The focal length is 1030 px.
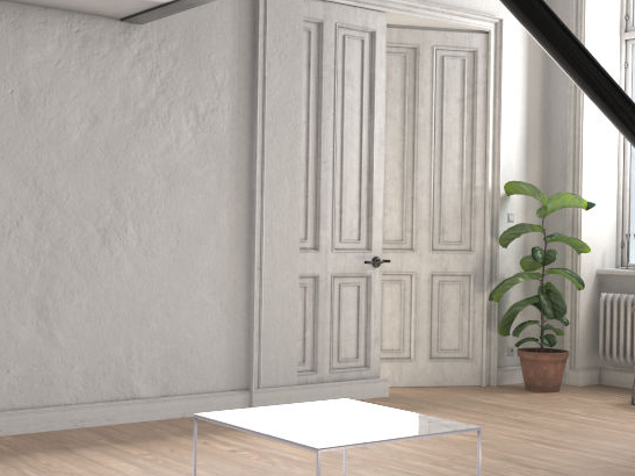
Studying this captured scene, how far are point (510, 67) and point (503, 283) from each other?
179cm

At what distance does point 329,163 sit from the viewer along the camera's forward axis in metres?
7.27

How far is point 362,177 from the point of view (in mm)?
7484

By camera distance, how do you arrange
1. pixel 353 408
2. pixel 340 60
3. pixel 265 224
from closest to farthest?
pixel 353 408 → pixel 265 224 → pixel 340 60

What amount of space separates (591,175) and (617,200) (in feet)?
1.28

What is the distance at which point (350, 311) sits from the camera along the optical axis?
743 centimetres

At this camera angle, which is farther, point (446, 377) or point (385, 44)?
point (446, 377)

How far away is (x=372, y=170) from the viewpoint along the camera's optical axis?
7532mm

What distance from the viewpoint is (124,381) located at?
20.5 ft

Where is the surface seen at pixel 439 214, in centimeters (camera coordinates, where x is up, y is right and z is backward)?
(19, 96, -818)

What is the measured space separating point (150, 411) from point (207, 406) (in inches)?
16.5

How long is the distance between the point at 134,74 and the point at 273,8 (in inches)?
46.7

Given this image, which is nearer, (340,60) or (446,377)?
(340,60)

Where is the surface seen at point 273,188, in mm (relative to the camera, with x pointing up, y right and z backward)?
(333, -299, -6943)

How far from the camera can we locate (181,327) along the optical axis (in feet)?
21.3

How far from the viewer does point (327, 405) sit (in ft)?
15.2

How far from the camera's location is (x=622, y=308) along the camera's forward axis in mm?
8212

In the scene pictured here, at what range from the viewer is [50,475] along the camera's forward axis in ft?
15.8

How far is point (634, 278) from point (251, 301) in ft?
10.9

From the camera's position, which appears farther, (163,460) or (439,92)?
(439,92)

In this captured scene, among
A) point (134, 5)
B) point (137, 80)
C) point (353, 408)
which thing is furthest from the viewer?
point (137, 80)

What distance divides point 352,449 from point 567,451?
3.91ft

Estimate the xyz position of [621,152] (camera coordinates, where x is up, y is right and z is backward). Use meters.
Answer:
(0.71, 2.52, -8.69)
